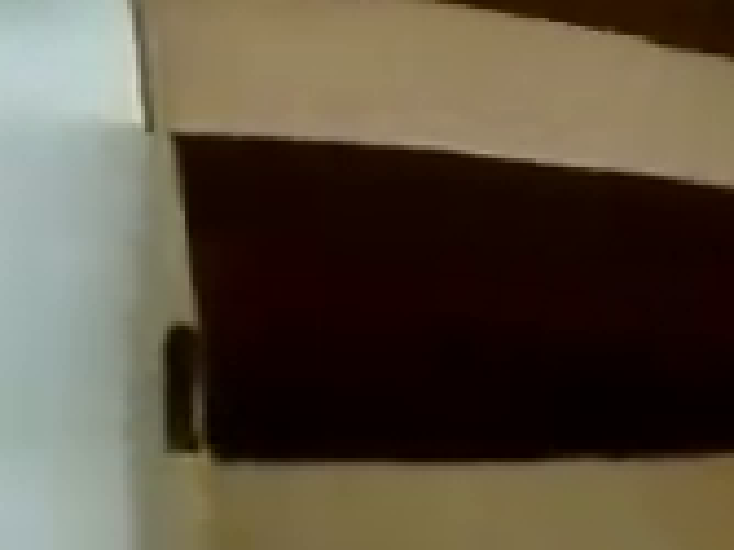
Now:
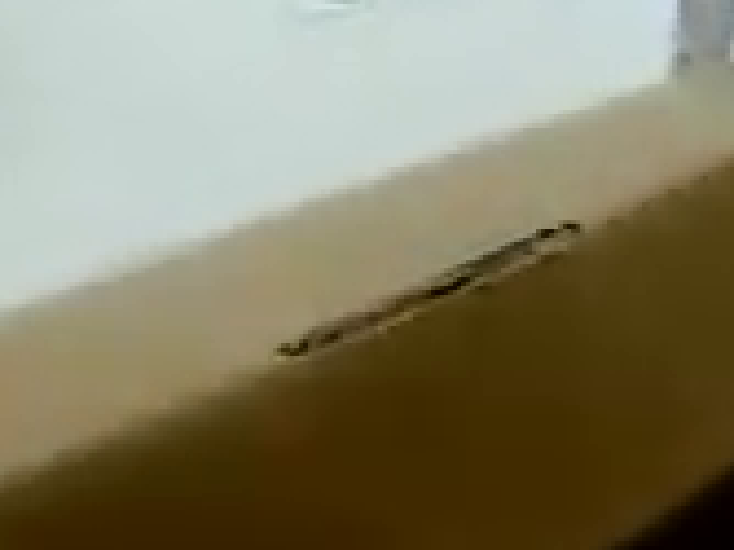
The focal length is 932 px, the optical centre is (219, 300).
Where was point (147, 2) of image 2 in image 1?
out of view
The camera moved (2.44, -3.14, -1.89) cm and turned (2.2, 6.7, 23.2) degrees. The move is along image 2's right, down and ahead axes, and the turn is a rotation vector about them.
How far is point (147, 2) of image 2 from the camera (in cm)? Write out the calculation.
Match in image 1: out of view, so can't triangulate
Depth by eye ~ 62.1 cm
